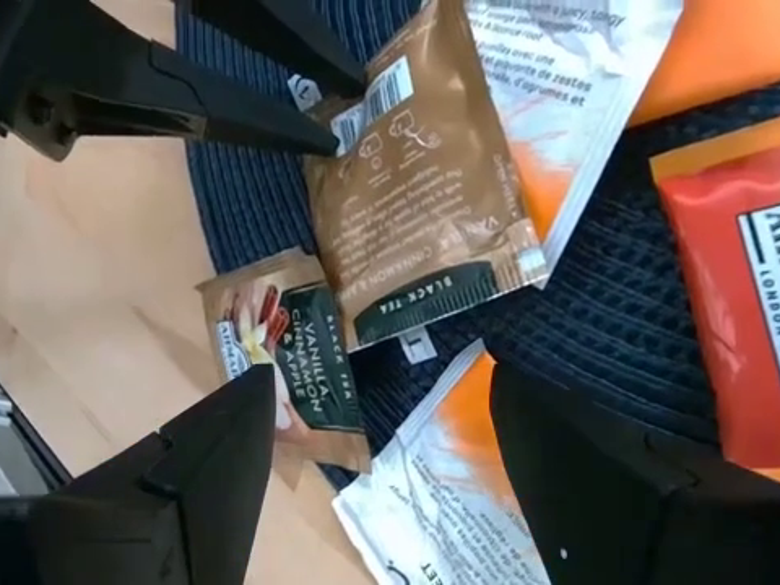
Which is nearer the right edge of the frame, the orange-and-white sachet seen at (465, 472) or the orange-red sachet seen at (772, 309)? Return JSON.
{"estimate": "the orange-red sachet"}

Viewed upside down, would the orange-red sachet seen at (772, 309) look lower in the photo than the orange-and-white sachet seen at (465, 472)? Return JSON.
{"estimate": "yes"}

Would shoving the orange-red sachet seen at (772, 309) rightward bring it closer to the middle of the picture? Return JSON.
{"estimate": "no"}

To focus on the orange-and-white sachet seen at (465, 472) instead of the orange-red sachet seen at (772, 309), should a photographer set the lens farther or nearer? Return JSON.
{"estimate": "farther"}

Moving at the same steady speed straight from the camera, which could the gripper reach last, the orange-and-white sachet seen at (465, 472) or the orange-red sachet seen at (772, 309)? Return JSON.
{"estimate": "the orange-and-white sachet"}

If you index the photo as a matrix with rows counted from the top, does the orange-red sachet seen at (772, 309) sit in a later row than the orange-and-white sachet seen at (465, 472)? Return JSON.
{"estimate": "no"}

